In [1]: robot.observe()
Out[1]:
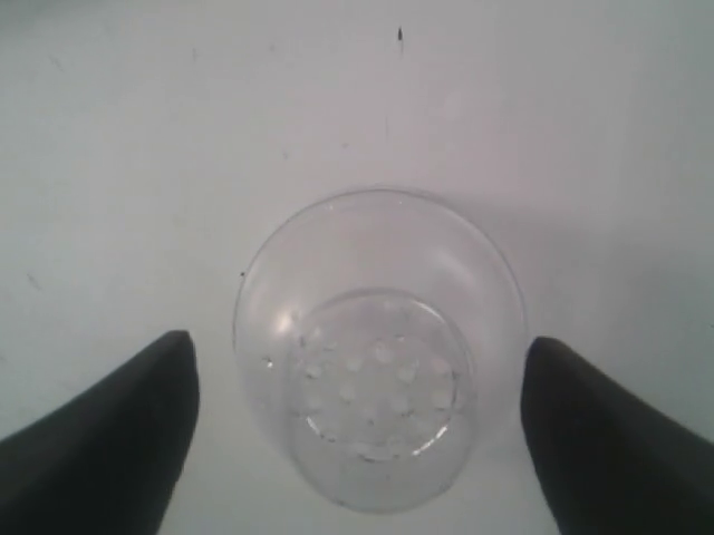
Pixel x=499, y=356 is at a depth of 17.1 cm.
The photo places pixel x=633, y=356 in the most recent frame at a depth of 17.7 cm.
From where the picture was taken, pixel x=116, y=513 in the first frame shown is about 7.3 cm away.
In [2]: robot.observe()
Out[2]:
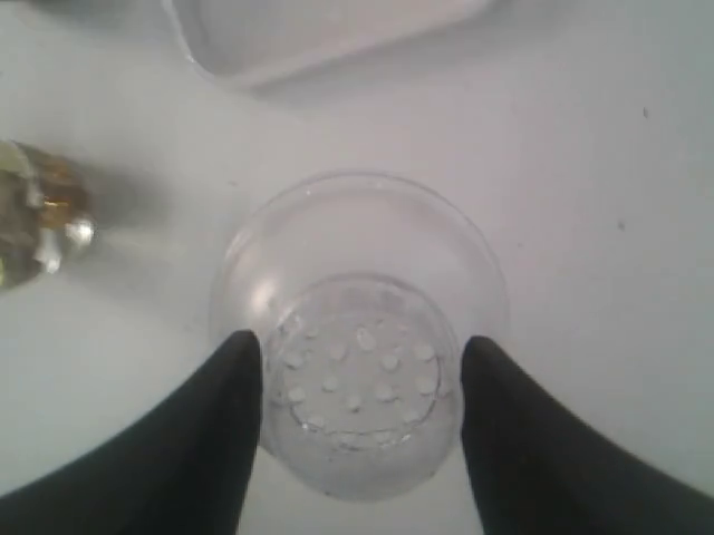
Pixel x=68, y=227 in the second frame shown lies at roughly 30.4 cm from the camera.
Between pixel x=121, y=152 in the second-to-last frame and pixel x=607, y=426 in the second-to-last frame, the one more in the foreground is pixel x=607, y=426 in the second-to-last frame.
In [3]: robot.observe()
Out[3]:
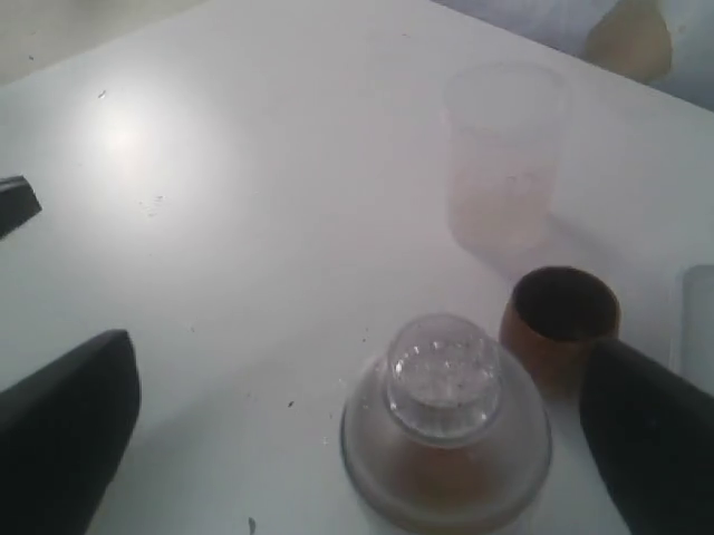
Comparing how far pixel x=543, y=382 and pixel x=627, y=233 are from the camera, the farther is pixel x=627, y=233.
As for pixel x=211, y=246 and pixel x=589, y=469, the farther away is pixel x=211, y=246.
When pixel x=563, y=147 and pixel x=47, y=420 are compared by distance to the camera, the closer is pixel x=47, y=420.
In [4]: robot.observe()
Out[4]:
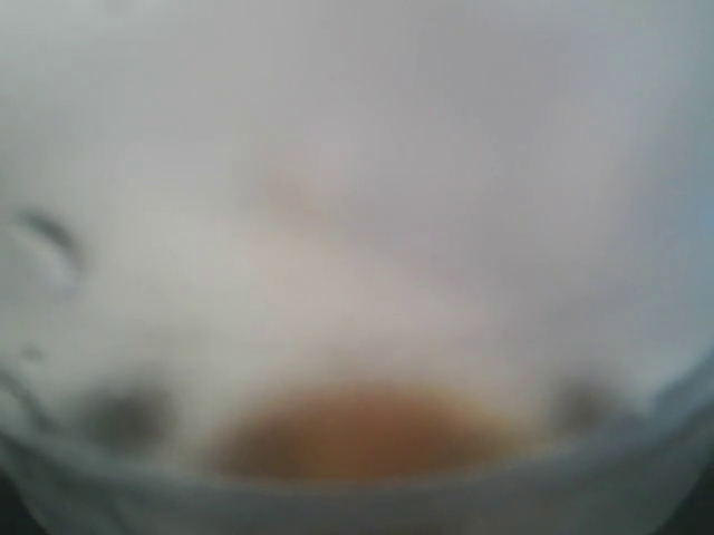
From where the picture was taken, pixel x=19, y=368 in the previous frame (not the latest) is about 47.2 cm away.
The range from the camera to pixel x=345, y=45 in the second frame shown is 28.0 cm.
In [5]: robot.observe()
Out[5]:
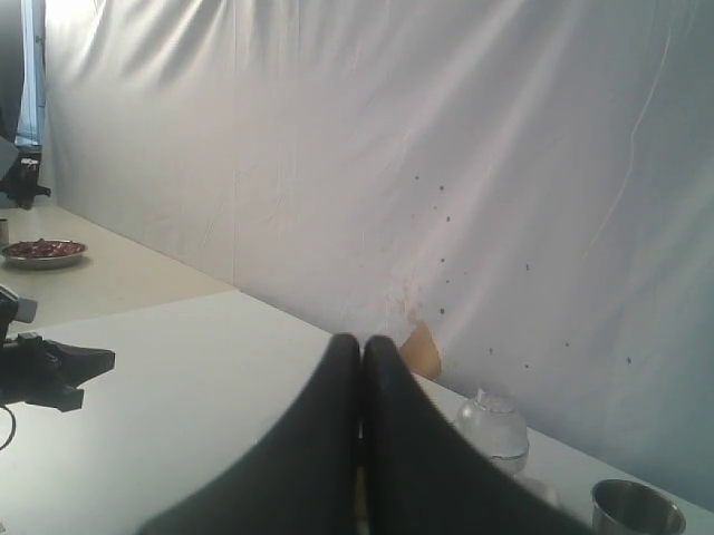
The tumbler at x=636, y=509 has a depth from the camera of 59.9 cm.
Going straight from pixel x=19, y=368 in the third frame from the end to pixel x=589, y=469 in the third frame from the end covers 45.2 cm.
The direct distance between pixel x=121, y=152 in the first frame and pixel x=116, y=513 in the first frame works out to 13.0 cm.
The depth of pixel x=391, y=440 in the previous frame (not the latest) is 7.9 cm.
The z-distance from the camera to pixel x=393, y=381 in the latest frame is 9.4 cm.
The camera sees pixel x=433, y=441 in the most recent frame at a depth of 7.7 cm.
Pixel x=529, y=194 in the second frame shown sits 29.0 cm from the camera.
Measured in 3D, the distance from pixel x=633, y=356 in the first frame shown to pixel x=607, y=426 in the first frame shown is 10.7 cm.
